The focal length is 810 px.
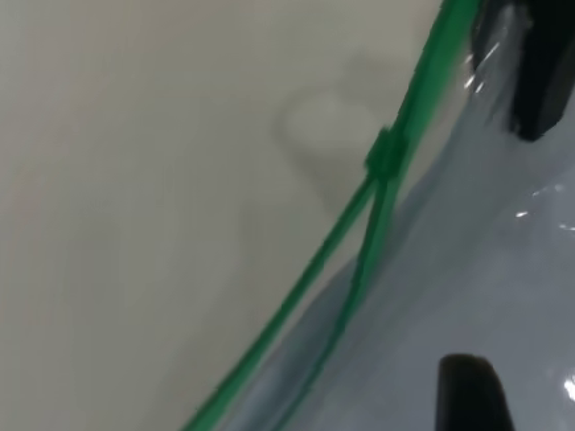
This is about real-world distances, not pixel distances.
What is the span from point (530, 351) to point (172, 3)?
234 millimetres

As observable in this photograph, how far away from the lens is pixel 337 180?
35.2cm

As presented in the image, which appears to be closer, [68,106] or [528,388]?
[528,388]

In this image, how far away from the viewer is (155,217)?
0.365 meters

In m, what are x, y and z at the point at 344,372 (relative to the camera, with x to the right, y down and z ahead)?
(0.023, 0.063, 0.323)

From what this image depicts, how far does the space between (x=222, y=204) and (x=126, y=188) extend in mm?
47

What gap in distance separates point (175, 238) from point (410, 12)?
0.489 ft

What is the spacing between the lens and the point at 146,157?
0.376m

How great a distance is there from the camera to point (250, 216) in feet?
1.167

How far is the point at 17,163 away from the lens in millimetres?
389

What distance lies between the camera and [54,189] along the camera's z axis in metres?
0.380

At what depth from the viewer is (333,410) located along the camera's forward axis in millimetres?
320

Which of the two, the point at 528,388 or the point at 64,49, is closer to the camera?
the point at 528,388

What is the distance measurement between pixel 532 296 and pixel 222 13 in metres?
0.196

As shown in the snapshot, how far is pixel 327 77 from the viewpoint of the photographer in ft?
1.212

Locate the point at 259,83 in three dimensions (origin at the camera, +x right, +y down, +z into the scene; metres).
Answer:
(-0.013, -0.061, 0.376)

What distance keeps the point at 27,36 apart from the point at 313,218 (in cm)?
17.7

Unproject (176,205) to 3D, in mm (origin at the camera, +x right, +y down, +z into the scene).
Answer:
(-49, -4, 365)

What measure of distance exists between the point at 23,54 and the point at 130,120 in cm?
7.0

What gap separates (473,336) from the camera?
0.320 m
